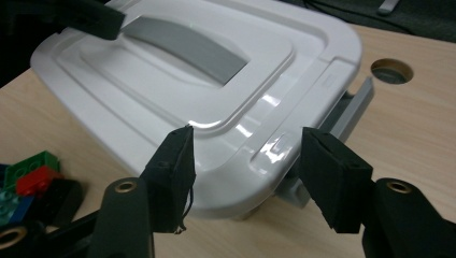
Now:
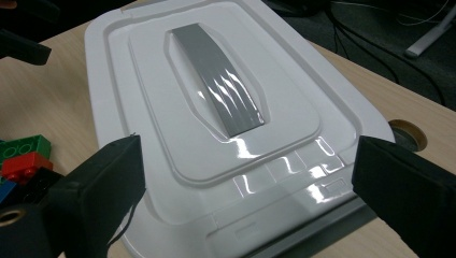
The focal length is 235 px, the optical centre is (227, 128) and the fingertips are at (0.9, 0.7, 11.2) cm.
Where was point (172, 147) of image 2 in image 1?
[179, 113]
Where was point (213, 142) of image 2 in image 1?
[213, 93]
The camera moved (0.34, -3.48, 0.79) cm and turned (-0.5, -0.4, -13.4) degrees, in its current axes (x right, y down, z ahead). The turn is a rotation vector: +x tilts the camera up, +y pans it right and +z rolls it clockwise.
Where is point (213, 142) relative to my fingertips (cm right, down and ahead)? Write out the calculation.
In image 1: (213, 93)
Lens distortion: small
Corrected for the turn = (213, 93) rotated by (0.5, 0.4, 13.4) degrees = (223, 89)
Disparity in y = 89 - 142 = -53 px
Pixels from centre = 89 - 128 = -39 px
Depth = (focal length * move down - pixels from centre * move ahead) / disparity = (235 * (-3.48) - (-39) * 0.79) / (-53) = (-817.8 - (-30.81)) / (-53) = -786.99 / (-53) = 14.8 cm
Right of the camera = (x - centre x) * depth / focal length = (213 - 227) * 14.8 / 235 = -0.9 cm
Down from the camera = (y - centre y) * depth / focal length = (142 - 128) * 14.8 / 235 = 0.9 cm
From the fingertips = (right, down, depth) - fingertips = (-0.9, 0.9, 14.8) - (0.9, 0.7, 11.2) = (-1.8, 0.2, 3.6) cm
Is that point where the fingertips would close? no
